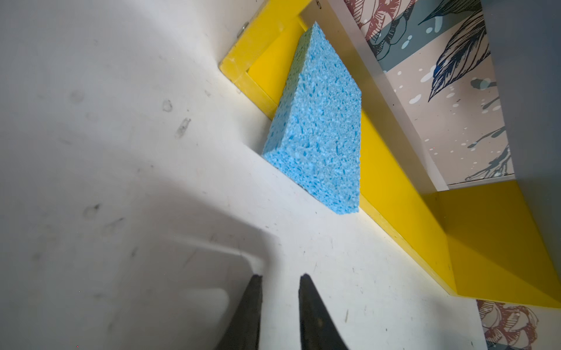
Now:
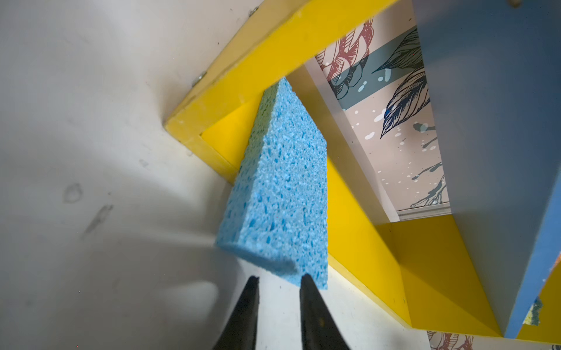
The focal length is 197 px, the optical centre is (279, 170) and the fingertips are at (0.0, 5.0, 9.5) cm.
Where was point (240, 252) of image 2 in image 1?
[281, 157]
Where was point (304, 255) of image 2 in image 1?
[337, 178]
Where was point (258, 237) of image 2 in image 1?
[296, 148]
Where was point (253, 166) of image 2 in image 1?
[290, 97]
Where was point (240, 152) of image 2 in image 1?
[279, 91]
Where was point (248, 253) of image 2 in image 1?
[287, 158]
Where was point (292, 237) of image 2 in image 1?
[325, 160]
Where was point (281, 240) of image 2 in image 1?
[316, 158]
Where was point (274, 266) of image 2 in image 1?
[310, 178]
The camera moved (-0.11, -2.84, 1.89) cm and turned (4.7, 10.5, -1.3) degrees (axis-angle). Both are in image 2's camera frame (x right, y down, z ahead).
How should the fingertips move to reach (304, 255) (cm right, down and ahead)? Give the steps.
Same point in image 1: (337, 178)
Lens distortion: small
With the camera's turn undone = (337, 178) rotated by (-4.7, -10.5, 1.3) degrees = (299, 195)
Disparity in y = 195 - 255 = -60 px
Pixels from centre = 195 - 170 = 25 px
Depth = (focal length * move down - pixels from centre * move ahead) / disparity = (197 * (-2.84) - 25 * 1.89) / (-60) = (-559.48 - 47.25) / (-60) = -606.73 / (-60) = 10.1 cm
Right of the camera ≈ 1.3 cm
Down from the camera ≈ 4.1 cm
Offset = (right, down, depth) - fingertips = (1.3, 4.1, 10.1) - (0.0, 5.0, 9.5) = (1.3, -0.9, 0.6) cm
Would closing now pinch that exact spot? maybe
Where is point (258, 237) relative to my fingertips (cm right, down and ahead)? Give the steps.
Same point in image 1: (296, 148)
Lens distortion: small, but non-square pixels can throw off triangulation
Depth by eye ≈ 8.3 cm
Right of the camera ≈ -0.9 cm
Down from the camera ≈ 2.6 cm
Offset = (right, down, depth) - fingertips = (-0.9, 2.6, 8.3) - (0.0, 5.0, 9.5) = (-0.9, -2.4, -1.2) cm
Would closing now pinch that exact spot? no
